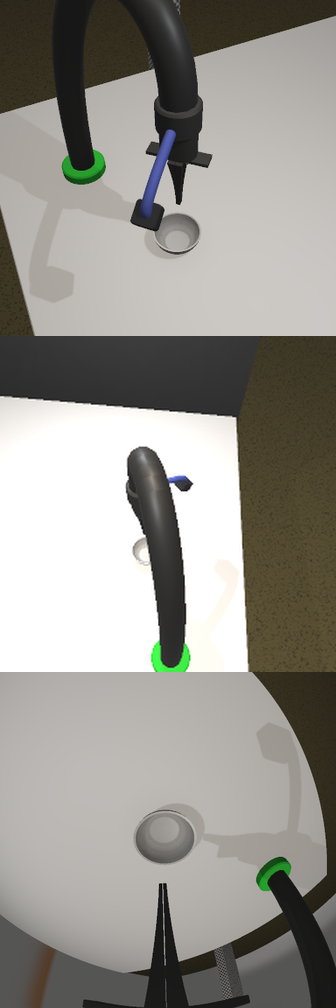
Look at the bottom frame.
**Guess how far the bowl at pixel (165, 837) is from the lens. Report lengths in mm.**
242mm

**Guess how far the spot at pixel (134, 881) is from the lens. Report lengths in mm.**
294mm

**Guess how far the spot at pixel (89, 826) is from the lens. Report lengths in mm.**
230mm

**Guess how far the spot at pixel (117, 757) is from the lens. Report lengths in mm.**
180mm

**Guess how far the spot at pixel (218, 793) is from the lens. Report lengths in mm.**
213mm

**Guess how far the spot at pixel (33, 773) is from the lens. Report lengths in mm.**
172mm

